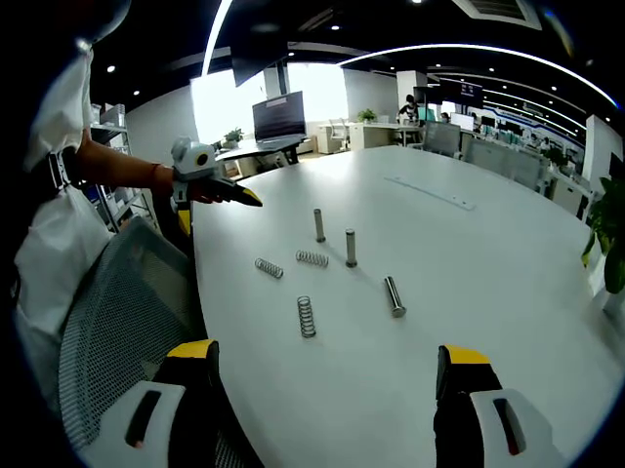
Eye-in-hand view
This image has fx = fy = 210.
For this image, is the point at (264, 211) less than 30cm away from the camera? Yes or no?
no

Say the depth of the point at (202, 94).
266.9cm

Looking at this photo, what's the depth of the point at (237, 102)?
316.1cm

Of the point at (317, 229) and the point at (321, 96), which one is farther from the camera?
the point at (321, 96)

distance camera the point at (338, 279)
27.9cm

